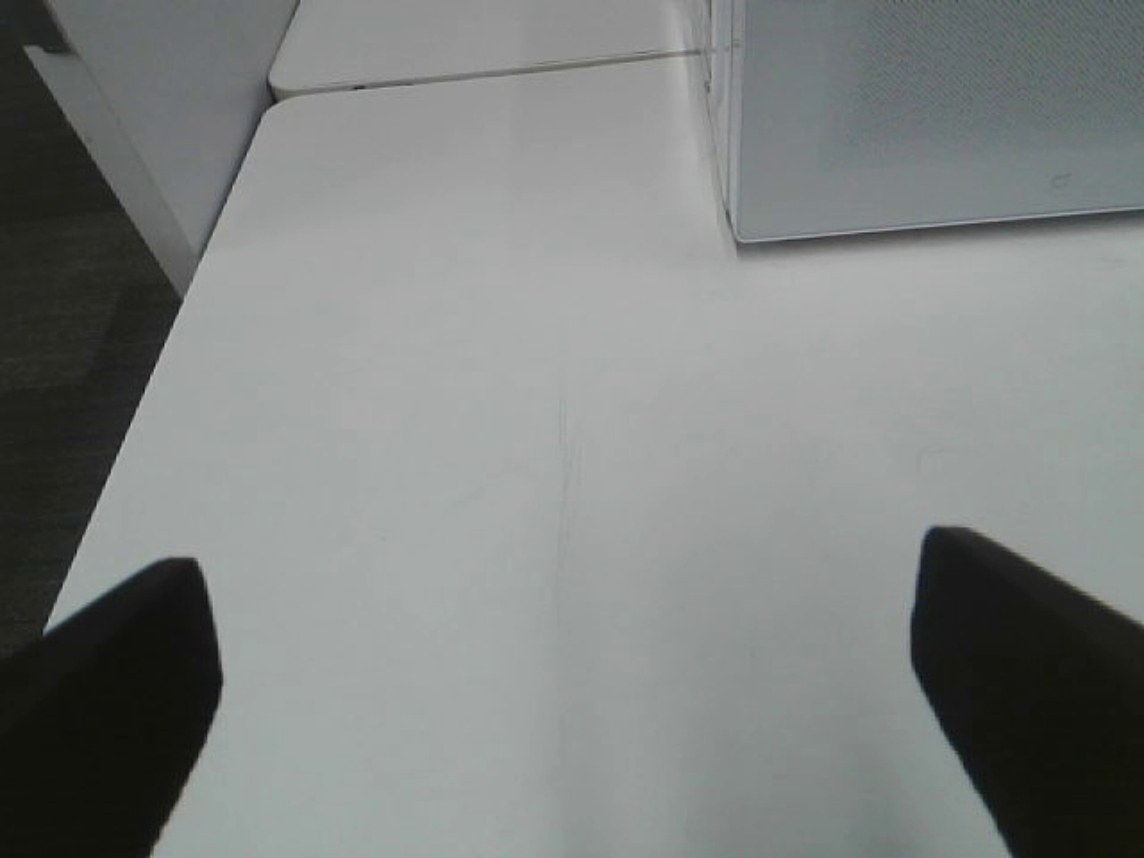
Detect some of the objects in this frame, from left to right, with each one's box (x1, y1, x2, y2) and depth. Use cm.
- white panel: [32, 0, 297, 273]; 58.9 cm
- white panel: [55, 59, 1144, 858]; 44.1 cm

